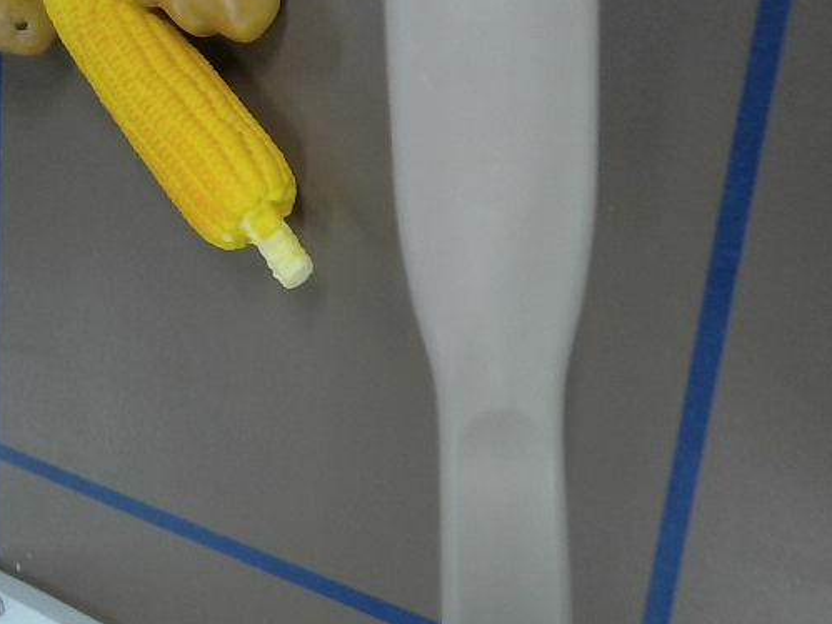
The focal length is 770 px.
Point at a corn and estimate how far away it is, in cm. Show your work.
Pixel: (194, 134)
Opposite edges: (128, 140), (216, 74)
Size in the image = sqrt((216 - 128)^2 + (140 - 74)^2) = 110 px
True size ≈ 4.7 cm
Distance from the camera = focal length * true size / size in the image = 770 * 4.7 / 110 = 32.9 cm
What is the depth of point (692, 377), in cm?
28.7
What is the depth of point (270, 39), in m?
0.348
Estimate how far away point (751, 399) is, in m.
0.280
